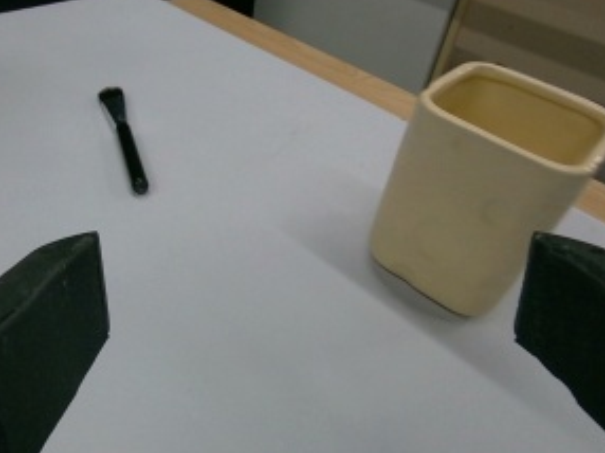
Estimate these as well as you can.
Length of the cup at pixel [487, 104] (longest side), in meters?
around 0.127 meters
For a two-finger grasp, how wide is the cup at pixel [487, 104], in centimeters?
around 7.7 centimeters
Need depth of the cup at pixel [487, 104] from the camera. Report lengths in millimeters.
around 260 millimeters
